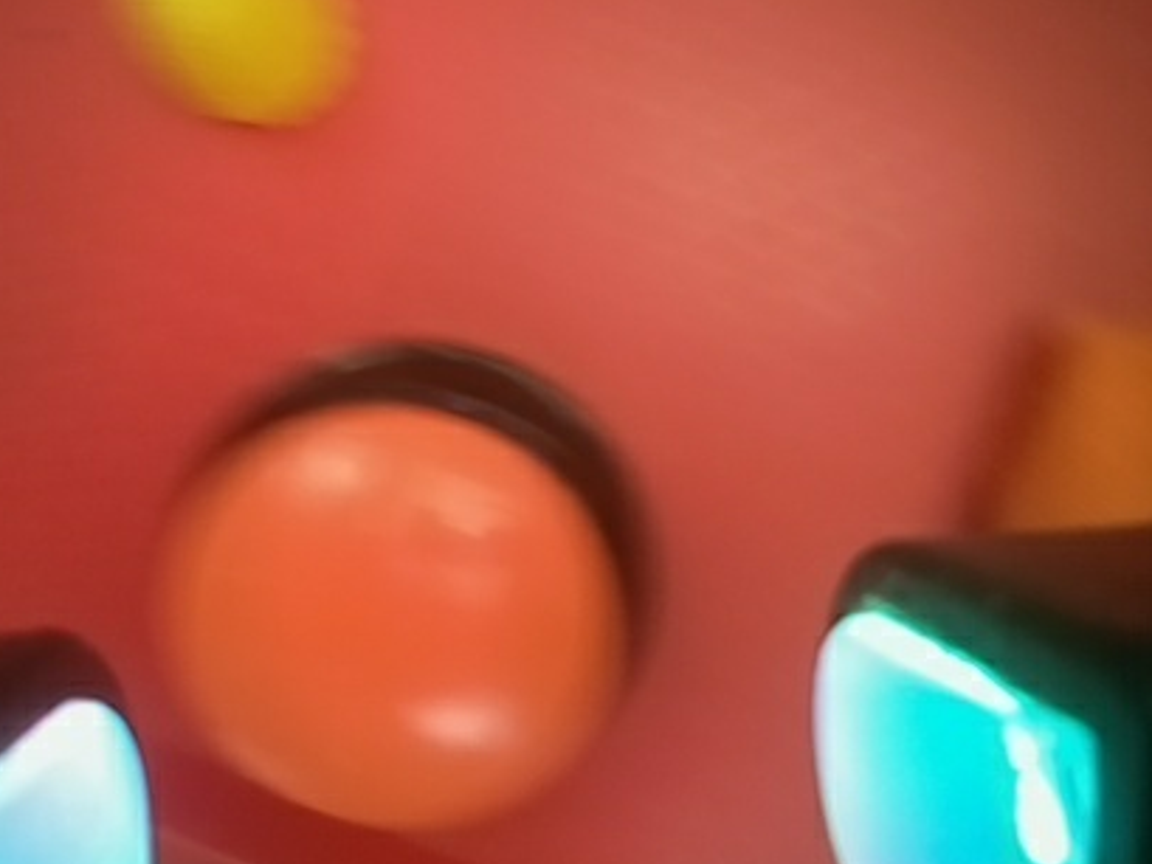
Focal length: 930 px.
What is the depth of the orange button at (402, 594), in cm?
16.9
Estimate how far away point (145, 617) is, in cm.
19.1
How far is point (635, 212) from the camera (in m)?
0.18
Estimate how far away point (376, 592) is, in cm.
15.4
